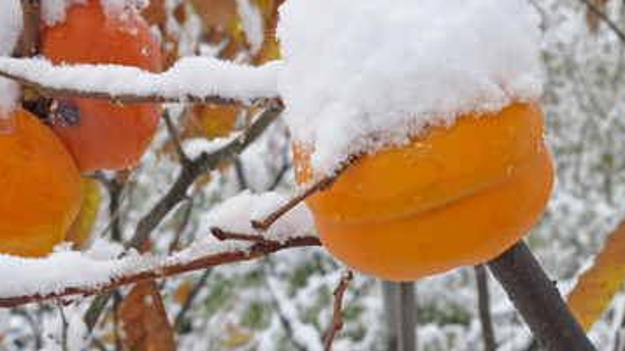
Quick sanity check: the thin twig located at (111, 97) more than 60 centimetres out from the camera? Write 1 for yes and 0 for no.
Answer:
0
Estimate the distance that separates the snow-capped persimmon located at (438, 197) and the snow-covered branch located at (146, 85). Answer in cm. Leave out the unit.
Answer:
9.3
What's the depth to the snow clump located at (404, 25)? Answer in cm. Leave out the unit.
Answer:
37.9
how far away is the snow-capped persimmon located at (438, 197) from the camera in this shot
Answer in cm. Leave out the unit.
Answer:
37.5
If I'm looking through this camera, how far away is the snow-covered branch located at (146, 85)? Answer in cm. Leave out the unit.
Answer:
39.8
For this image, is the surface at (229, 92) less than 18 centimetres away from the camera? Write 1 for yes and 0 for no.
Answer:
0
